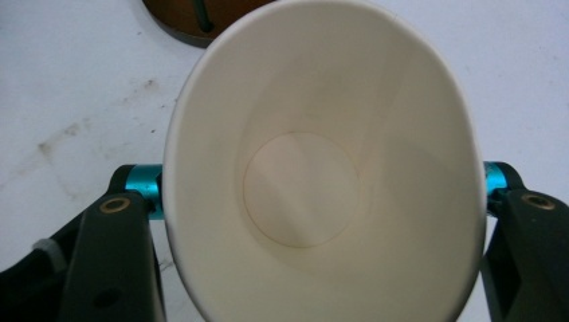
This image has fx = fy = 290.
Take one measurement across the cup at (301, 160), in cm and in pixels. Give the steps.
Physical size ≈ 7.4 cm
Endpoints: (165, 161), (479, 159)
Size in the image = √((479 - 165)² + (161 - 159)²) = 314 px
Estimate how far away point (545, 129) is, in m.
0.184
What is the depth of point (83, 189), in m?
0.161
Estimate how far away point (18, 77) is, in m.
0.176
